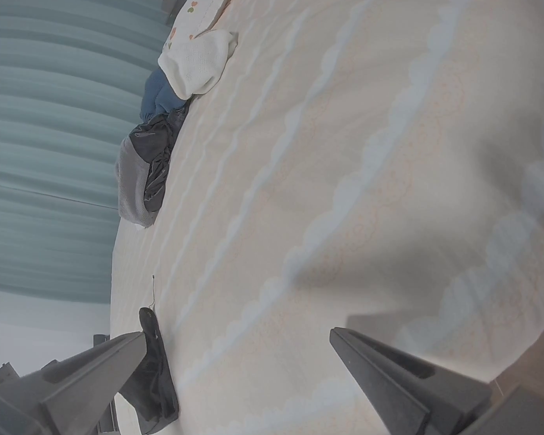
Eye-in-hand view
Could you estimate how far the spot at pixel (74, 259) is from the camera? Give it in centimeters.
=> ~149.1 cm
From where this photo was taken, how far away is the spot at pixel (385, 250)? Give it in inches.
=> ~3.8 in
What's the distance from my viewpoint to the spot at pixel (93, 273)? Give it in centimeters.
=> ~171.2 cm
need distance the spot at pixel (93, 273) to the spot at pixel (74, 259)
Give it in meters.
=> ~0.304 m
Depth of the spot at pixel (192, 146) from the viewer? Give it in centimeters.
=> ~33.0 cm
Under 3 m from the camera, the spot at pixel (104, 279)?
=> yes
